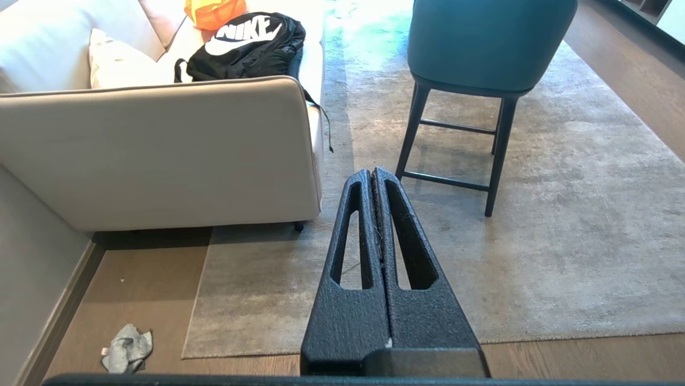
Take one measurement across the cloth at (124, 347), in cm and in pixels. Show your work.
Physical size ≈ 11.1 cm
Opposite edges: (112, 338), (143, 361)
Size in pixels = √((143 - 112)² + (361 - 338)²) = 39 px
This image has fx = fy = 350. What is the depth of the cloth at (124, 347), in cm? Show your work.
Distance from the camera = focal length × physical size / size in pixels = 350 × 11.1 / 39 = 99.6 cm
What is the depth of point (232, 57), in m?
1.156
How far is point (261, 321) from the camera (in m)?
1.093
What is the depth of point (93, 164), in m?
0.939
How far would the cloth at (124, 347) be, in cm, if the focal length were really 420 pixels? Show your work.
Distance from the camera = focal length × physical size / size in pixels = 420 × 11.1 / 39 = 119.5 cm
